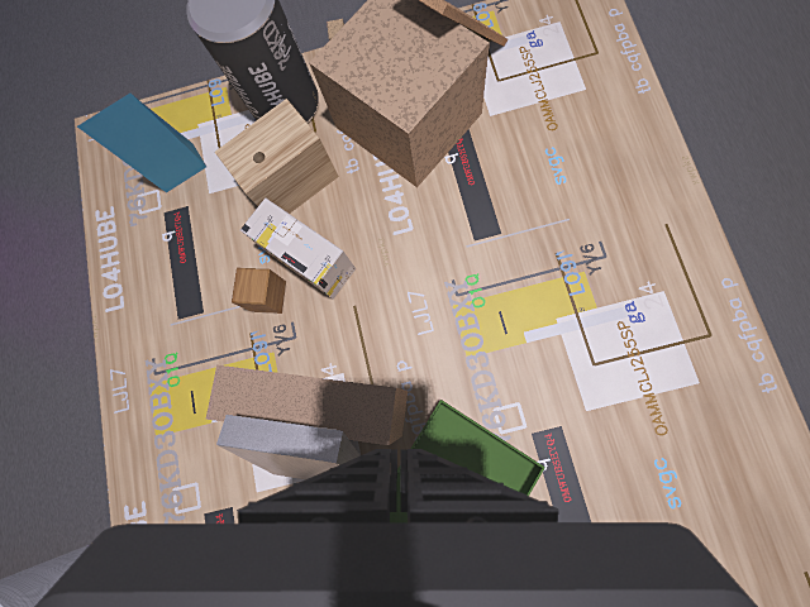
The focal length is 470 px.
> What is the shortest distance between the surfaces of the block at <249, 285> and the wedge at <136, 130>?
about 126 mm
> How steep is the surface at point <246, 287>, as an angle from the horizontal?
about 0 deg
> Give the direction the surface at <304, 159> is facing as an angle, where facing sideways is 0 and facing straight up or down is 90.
about 1 deg
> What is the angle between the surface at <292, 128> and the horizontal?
about 0 deg
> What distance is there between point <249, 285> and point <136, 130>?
about 151 mm
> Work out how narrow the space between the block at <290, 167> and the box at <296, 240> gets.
about 4 mm
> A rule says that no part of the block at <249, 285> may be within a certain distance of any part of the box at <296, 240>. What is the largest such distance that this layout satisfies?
about 11 mm
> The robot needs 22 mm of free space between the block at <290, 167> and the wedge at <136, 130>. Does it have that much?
yes
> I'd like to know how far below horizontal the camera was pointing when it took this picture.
about 77 deg
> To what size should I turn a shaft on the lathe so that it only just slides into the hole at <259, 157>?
about 10 mm
